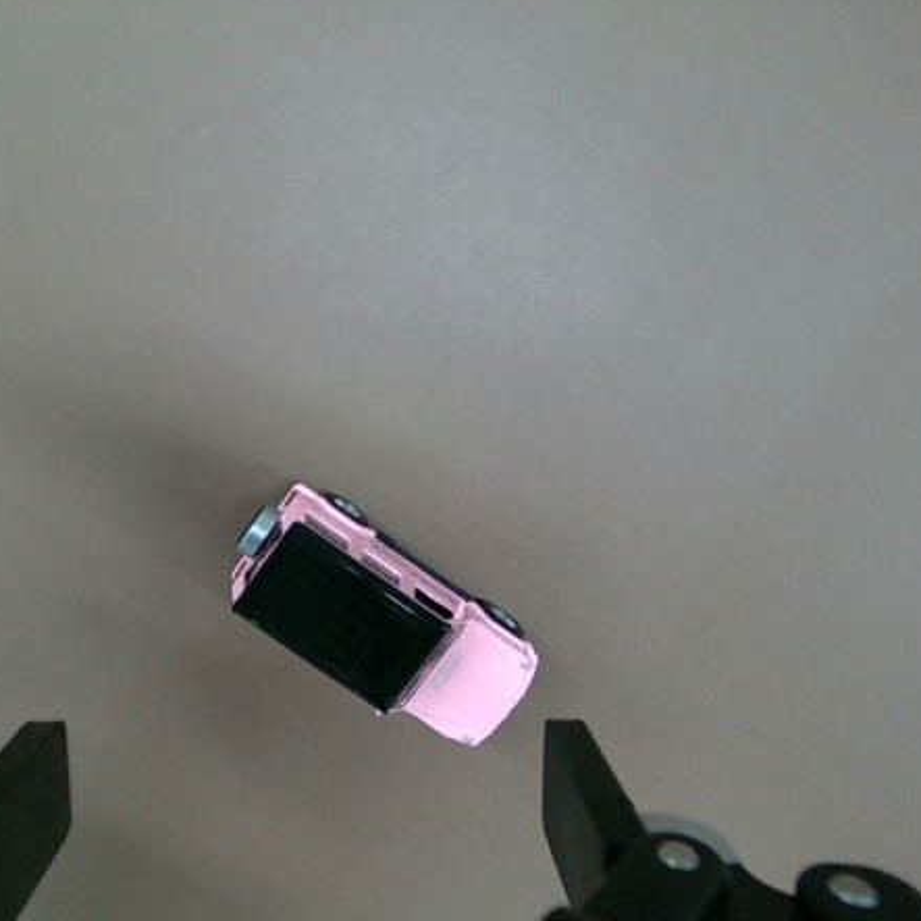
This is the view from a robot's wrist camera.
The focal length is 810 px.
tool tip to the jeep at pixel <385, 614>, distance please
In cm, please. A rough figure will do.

13cm

